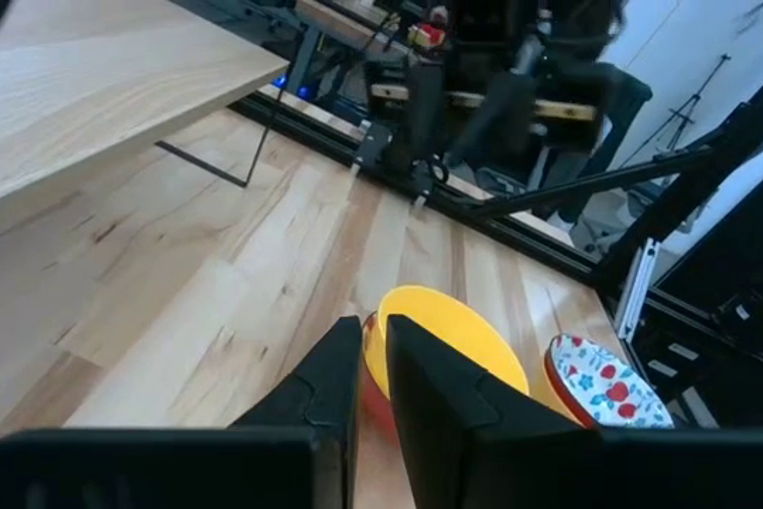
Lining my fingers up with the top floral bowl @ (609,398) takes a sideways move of 25.1 centimeters right.
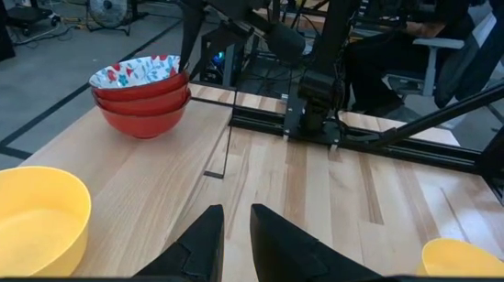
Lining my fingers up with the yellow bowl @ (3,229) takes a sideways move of 19.1 centimeters left.
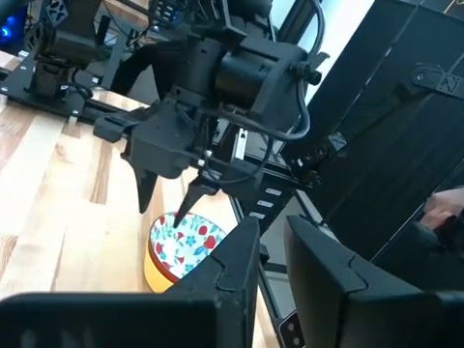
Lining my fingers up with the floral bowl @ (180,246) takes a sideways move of 10.2 centimeters left.
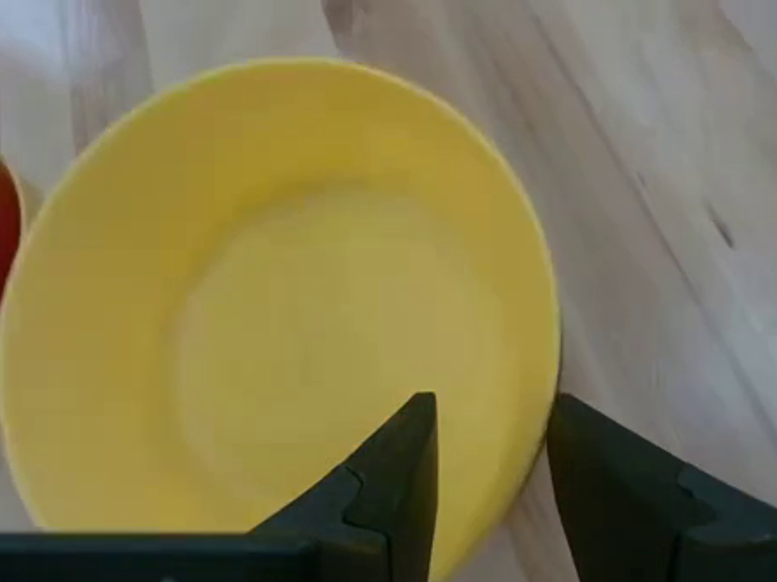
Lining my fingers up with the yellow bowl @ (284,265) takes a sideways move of 5.4 centimeters left.
